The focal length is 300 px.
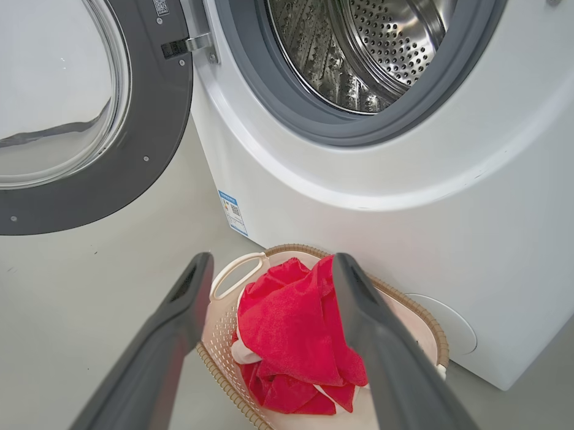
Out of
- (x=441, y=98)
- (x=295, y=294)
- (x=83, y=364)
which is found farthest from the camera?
(x=83, y=364)

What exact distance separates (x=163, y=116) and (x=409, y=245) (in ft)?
1.37

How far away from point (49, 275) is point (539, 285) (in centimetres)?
106.2

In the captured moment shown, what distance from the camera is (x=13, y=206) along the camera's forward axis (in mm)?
428

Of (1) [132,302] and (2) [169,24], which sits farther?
(1) [132,302]

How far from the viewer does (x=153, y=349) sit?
66 millimetres

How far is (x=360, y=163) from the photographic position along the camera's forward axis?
0.41 meters

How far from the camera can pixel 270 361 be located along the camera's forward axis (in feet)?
1.33

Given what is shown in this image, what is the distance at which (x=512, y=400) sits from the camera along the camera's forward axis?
427mm

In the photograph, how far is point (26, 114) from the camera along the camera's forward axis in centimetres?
38.0

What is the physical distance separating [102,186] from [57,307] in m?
0.44

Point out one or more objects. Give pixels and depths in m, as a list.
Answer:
- clothes (295,324): 0.377 m

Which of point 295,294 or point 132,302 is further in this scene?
point 132,302

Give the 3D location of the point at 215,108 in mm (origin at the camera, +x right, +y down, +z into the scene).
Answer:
(-128, -187, 537)

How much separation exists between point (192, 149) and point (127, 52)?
94.1cm

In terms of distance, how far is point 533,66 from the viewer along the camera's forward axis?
0.24m

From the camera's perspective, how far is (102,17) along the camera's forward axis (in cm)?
38.4

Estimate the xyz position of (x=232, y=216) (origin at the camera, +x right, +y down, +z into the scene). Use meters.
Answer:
(-0.138, 0.003, 0.739)
